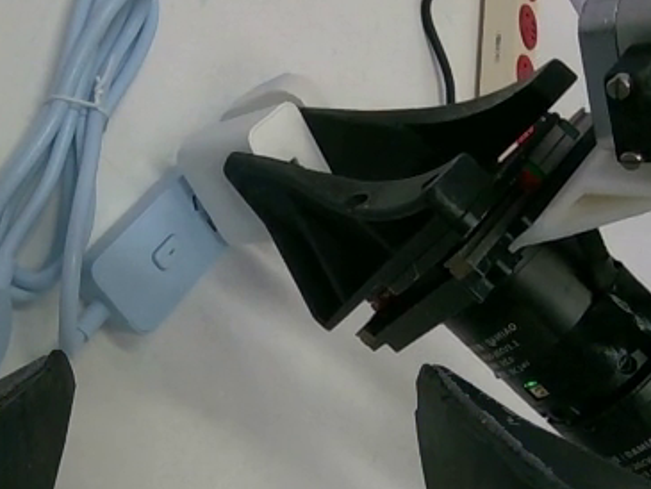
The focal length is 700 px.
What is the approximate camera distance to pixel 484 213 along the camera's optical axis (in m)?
0.20

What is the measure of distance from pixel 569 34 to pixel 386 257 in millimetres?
578

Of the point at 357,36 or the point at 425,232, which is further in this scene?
the point at 357,36

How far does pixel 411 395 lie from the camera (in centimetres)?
49.4

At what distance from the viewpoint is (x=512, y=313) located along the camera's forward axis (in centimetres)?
23.0

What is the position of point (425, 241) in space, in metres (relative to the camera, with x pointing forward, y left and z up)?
(0.208, -0.029, 0.000)

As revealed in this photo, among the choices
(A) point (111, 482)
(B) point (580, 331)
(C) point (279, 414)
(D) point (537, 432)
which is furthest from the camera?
(C) point (279, 414)

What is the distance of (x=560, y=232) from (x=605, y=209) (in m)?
0.01

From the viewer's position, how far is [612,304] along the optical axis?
229mm

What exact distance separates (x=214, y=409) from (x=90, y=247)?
112 mm

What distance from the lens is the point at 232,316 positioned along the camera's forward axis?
15.10 inches

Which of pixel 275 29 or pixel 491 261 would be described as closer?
pixel 491 261

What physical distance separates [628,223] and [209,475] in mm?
614

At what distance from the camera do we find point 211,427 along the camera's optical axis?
365 millimetres

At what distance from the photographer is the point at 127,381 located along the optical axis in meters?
0.33

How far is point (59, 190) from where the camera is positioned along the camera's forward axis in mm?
309

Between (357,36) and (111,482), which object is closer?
(111,482)

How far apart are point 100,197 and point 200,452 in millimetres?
142

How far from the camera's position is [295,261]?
280 mm

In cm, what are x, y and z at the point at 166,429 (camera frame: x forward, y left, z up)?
(34.6, 8.1, -9.4)

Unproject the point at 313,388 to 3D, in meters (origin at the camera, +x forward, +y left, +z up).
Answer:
(0.423, 0.008, -0.088)

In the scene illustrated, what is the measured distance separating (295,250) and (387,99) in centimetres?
25.5

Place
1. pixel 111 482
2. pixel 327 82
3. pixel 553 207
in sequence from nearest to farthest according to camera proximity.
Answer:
pixel 553 207 → pixel 111 482 → pixel 327 82
